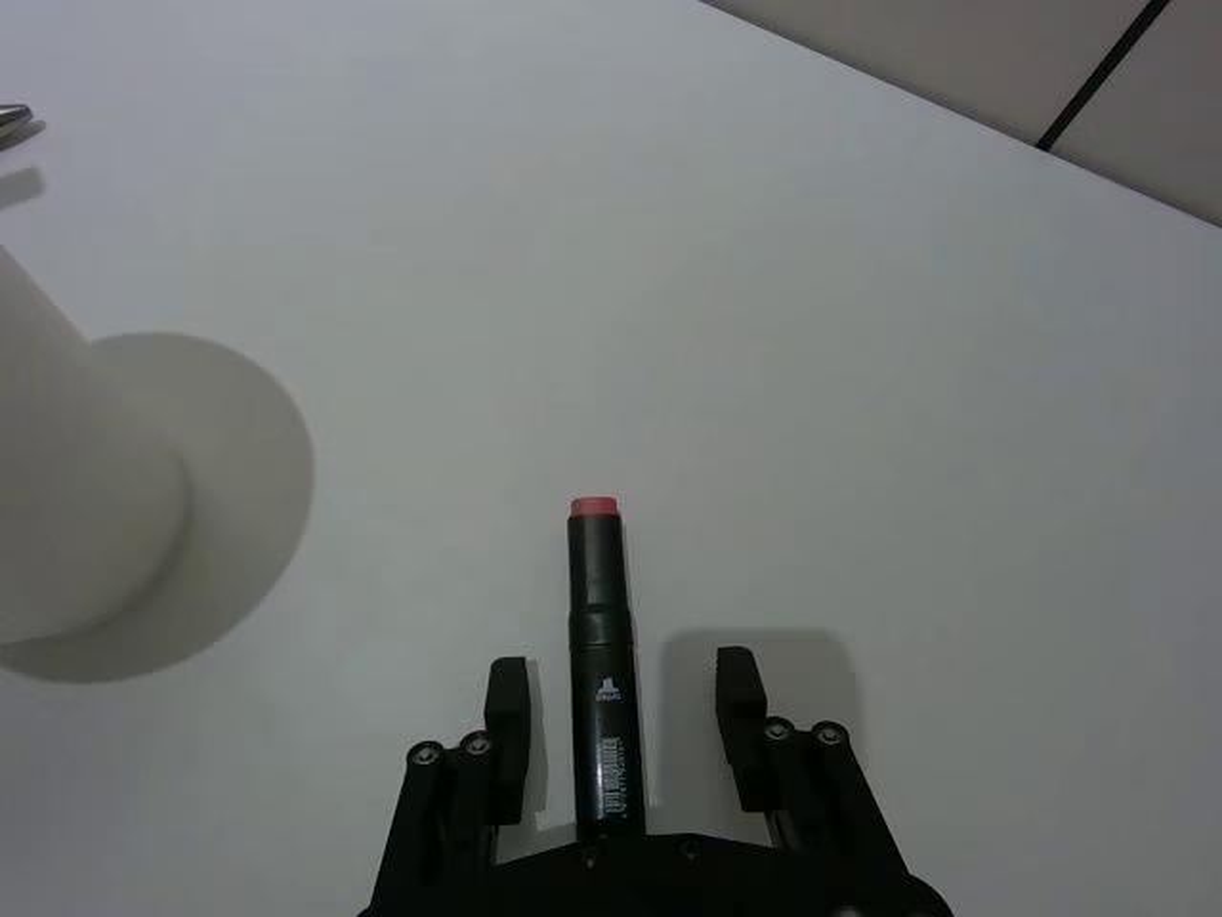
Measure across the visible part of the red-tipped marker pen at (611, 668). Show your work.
True size ≈ 1.6 cm
Edges: (572, 670), (637, 668)
Apparent size = √((637 − 572)² + (670 − 668)²) = 65 px
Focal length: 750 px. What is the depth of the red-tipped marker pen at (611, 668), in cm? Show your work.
Distance = focal length × true size / apparent size = 750 × 1.6 / 65 = 18.5 cm
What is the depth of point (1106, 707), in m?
0.211
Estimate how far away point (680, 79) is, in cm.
27.0
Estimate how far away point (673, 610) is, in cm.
21.1
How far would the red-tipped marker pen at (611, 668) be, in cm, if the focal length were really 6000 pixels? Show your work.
Distance = focal length × true size / apparent size = 6000 × 1.6 / 65 = 147.7 cm
